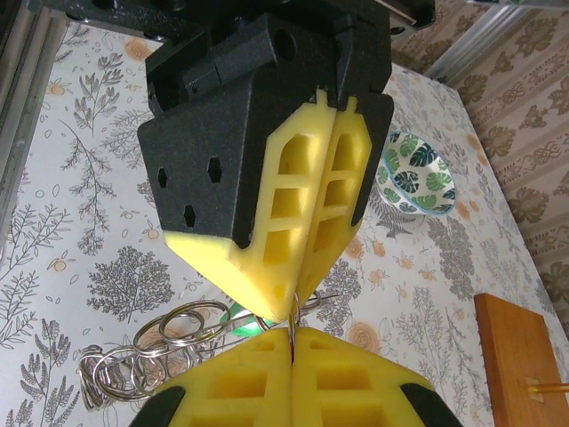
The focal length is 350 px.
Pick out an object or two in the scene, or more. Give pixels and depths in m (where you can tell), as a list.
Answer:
- keyring [164, 336]
- green key [238, 314]: 0.289 m

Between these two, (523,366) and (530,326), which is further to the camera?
(530,326)

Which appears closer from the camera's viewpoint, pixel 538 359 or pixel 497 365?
pixel 497 365

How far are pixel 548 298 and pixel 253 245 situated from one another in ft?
2.107

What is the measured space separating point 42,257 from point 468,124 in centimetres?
73.6

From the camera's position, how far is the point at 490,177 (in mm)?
640

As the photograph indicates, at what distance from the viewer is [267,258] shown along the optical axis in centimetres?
8.9

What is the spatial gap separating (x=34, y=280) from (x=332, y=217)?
0.810 feet

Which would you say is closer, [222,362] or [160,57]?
[222,362]

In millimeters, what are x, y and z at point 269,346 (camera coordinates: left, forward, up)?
(4, 81, -31)

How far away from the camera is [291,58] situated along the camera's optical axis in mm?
73

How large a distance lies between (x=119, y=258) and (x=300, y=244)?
0.771ft

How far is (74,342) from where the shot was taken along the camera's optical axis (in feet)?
0.787

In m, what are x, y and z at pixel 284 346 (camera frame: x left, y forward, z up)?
(0.001, 0.078, -0.030)

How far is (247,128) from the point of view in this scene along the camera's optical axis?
0.222ft

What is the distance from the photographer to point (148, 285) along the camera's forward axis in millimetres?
280

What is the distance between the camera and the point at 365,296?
378mm

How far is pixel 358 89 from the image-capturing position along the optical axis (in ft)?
0.282
